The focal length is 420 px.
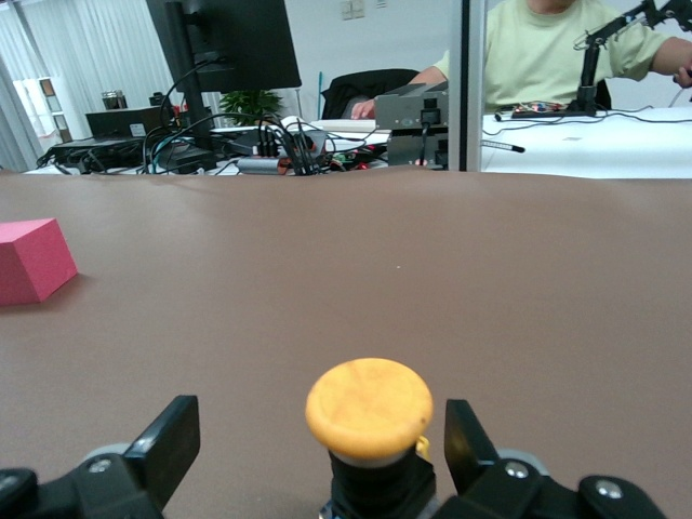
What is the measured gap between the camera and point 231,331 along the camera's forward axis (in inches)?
11.75

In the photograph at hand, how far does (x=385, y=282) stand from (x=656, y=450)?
20.3 centimetres

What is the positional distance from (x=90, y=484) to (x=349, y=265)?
29.0 cm

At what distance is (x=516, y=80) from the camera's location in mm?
1425

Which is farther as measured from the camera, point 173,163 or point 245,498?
point 173,163

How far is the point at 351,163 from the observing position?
75.1 cm

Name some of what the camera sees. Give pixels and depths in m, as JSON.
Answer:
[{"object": "button", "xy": [370, 417], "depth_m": 0.118}]

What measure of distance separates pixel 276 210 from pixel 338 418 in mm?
449

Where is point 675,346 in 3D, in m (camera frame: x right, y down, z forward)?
(0.187, 0.047, 0.239)

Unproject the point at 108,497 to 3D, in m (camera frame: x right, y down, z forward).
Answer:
(-0.051, 0.050, 0.088)

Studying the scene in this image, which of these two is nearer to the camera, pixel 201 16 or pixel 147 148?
pixel 201 16

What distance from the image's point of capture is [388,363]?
13.7cm

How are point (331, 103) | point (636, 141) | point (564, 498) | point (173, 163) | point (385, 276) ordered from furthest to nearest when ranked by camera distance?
point (331, 103) > point (173, 163) > point (636, 141) > point (385, 276) > point (564, 498)

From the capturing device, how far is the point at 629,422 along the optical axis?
19.5 cm

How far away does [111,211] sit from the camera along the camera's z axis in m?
0.625

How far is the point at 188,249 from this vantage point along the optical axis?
451mm

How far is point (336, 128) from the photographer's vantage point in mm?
1177

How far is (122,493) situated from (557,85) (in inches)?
64.02
